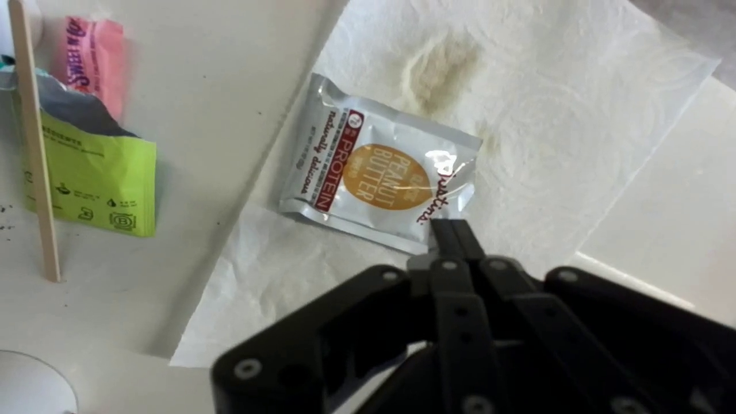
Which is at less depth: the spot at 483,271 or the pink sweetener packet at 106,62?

spot at 483,271

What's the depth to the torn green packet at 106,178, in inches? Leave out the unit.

7.5

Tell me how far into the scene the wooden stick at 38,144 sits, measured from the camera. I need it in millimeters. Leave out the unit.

180

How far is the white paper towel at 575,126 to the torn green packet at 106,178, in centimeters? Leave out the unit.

23.6

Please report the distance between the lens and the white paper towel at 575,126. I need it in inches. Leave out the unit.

9.0

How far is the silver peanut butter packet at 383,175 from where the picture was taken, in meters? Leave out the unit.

0.215

